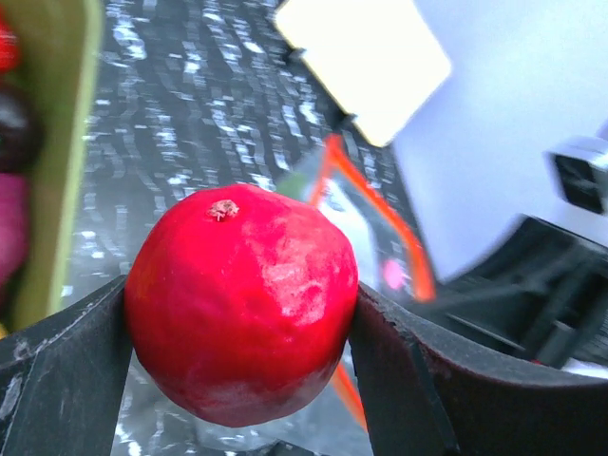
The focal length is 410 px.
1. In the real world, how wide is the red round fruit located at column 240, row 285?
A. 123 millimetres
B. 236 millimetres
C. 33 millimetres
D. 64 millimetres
D
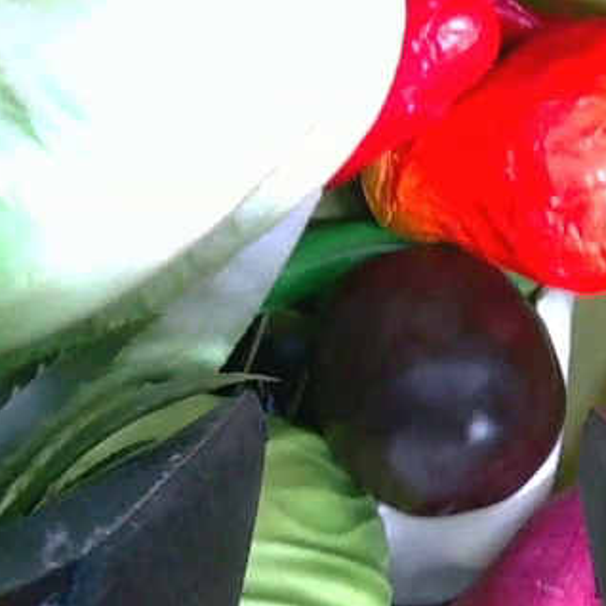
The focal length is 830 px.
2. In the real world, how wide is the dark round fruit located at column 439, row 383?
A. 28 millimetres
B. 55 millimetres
B
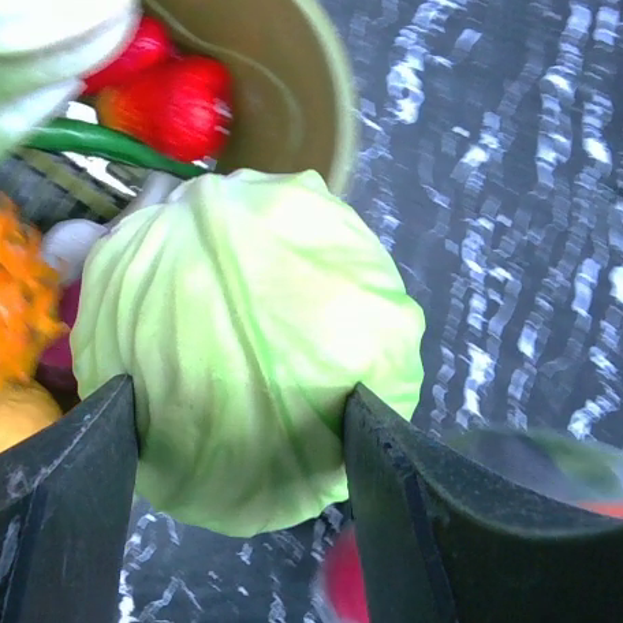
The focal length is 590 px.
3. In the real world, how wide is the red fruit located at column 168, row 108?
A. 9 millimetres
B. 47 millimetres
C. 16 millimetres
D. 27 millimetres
B
